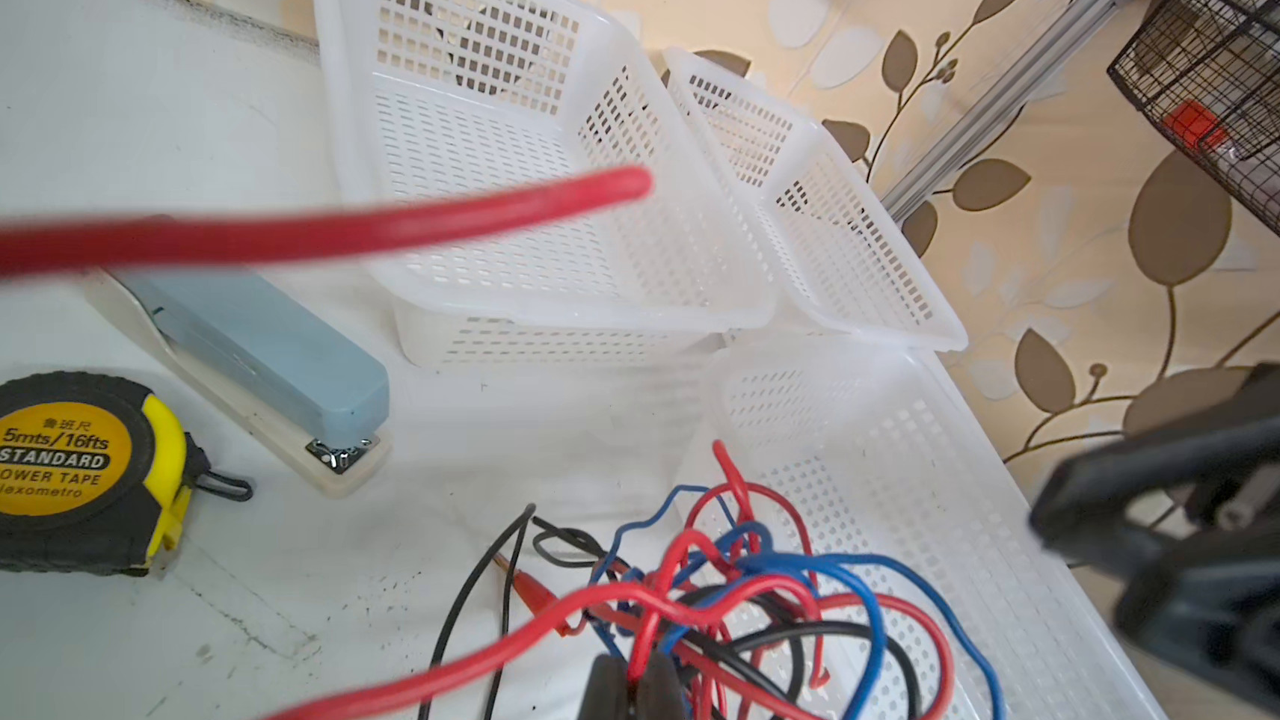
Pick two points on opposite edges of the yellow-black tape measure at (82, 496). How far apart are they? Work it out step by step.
Physical size ~ 7.1 cm
Edge pixels: (79, 570), (88, 373)
Apparent size = sqrt((88 - 79)**2 + (570 - 373)**2) = 197 px
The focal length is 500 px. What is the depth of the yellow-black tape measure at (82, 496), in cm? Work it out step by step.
Depth = focal length * physical size / apparent size = 500 * 7.1 / 197 = 18.0 cm
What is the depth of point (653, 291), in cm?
42.5
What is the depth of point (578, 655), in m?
0.270
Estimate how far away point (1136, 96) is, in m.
0.522
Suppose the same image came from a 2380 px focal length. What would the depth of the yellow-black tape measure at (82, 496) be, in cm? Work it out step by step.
Depth = focal length * physical size / apparent size = 2380 * 7.1 / 197 = 85.8 cm
